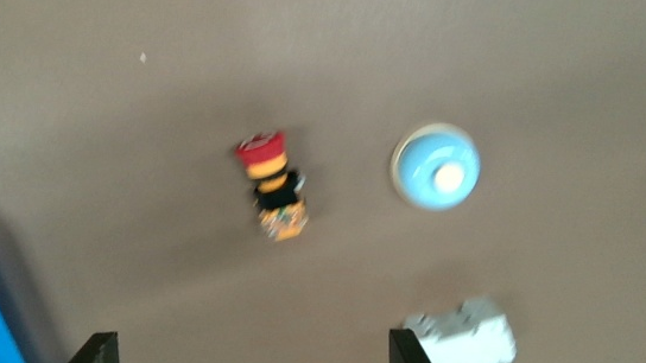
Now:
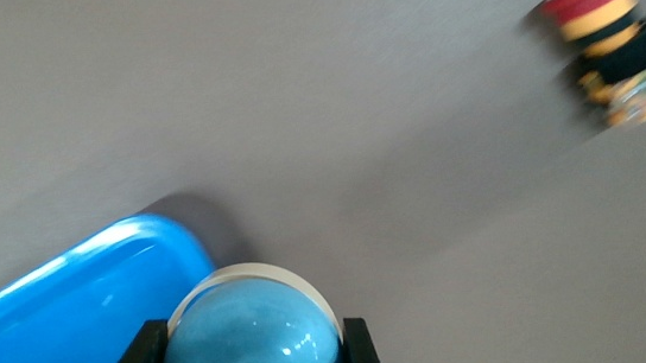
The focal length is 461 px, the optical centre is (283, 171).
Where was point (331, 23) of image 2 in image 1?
[101, 115]
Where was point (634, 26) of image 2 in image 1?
[285, 176]
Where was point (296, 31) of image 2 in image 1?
[75, 114]
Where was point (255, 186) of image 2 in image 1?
[30, 213]
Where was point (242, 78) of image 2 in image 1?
[31, 137]
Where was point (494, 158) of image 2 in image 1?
[199, 233]
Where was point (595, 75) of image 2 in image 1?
[257, 202]
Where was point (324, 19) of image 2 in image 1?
[96, 111]
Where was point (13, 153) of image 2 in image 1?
out of view
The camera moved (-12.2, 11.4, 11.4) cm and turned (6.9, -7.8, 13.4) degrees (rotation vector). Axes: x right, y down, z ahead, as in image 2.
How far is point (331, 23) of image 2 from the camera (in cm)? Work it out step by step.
Same point in image 1: (101, 115)
Lens distortion: small
With the camera's turn undone = (101, 115) rotated by (-6.9, 7.8, -13.4) degrees = (169, 206)
Shift in y = 206 - 23 = 183 px
Pixels from centre = 206 - 171 = 35 px
Depth = (focal length * move down - pixels from centre * move ahead) / shift = (461 * 11.4 - 35 * 11.4) / 183 = (5255.4 - 399) / 183 = 4856.4 / 183 = 26.5 cm
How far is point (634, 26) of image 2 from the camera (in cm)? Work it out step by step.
Same point in image 1: (285, 176)
Lens distortion: small
With the camera's turn undone = (285, 176) rotated by (-6.9, 7.8, -13.4) degrees = (356, 224)
Shift in x = 356 - 634 = -278 px
Pixels from centre = 356 - 283 = 73 px
Depth = (focal length * move right - pixels from centre * move ahead) / shift = (461 * (-12.2) - 73 * 11.4) / (-278) = (-5624.2 - 832.2) / (-278) = -6456.4 / (-278) = 23.2 cm
